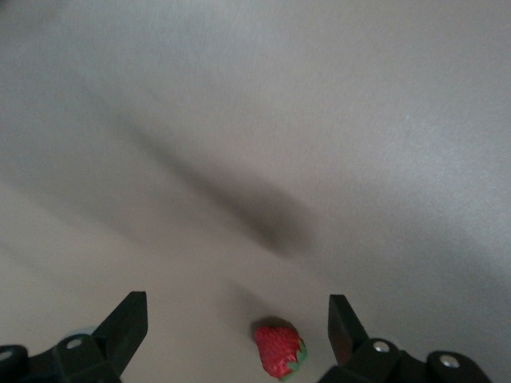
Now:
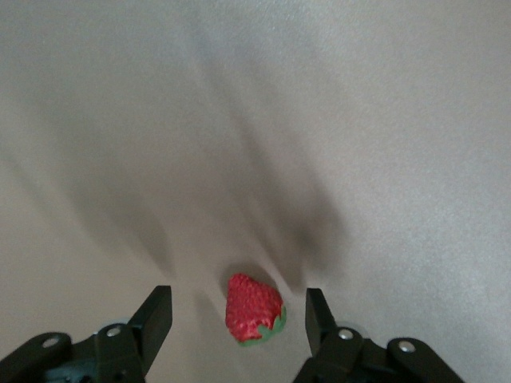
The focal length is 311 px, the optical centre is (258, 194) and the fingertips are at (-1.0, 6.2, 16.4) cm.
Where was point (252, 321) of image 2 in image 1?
[281, 362]
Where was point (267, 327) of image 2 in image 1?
[293, 361]
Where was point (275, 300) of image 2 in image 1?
[292, 338]
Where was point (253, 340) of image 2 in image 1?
[287, 374]
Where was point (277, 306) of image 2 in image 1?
[295, 342]
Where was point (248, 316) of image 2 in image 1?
[277, 359]
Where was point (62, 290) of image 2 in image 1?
out of view
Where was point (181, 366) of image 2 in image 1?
out of view
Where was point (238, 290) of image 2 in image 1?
[263, 341]
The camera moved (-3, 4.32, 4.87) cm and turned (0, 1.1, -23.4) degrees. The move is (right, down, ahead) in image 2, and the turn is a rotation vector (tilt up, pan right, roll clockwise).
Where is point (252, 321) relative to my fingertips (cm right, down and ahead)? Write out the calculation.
Match in image 1: (281, 362)
Lens distortion: small
Without the rotation = (281, 362) rotated by (0, -1.1, 23.4) degrees = (207, 356)
Disparity in x = 207 - 252 = -45 px
Pixels from centre = 207 - 258 = -51 px
Depth = (focal length × move right - pixels from centre × move ahead) / disparity = (311 × (-3) - (-51) × 4.87) / (-45) = (-933 - (-248.37)) / (-45) = -684.63 / (-45) = 15.2 cm
Right of the camera = (x - centre x) × depth / focal length = (252 - 258) × 15.2 / 311 = -0.3 cm
Down from the camera = (y - centre y) × depth / focal length = (321 - 194) × 15.2 / 311 = 6.2 cm
Offset = (right, down, depth) - fingertips = (-0.3, 6.2, 15.2) - (-1.0, 6.2, 16.4) = (0.7, 0.0, -1.2) cm
Between the fingers? yes
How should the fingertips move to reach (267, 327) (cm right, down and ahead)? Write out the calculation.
Match in image 1: (293, 361)
Lens distortion: small
Without the rotation = (293, 361) rotated by (0, -1.1, 23.4) degrees = (218, 360)
Disparity in x = 218 - 267 = -49 px
Pixels from centre = 218 - 258 = -40 px
Depth = (focal length × move right - pixels from centre × move ahead) / disparity = (311 × (-3) - (-40) × 4.87) / (-49) = (-933 - (-194.8)) / (-49) = -738.2 / (-49) = 15.1 cm
Right of the camera = (x - centre x) × depth / focal length = (267 - 258) × 15.1 / 311 = 0.4 cm
Down from the camera = (y - centre y) × depth / focal length = (327 - 194) × 15.1 / 311 = 6.5 cm
Offset = (right, down, depth) - fingertips = (0.4, 6.5, 15.1) - (-1.0, 6.2, 16.4) = (1.4, 0.3, -1.3) cm
Between the fingers? yes
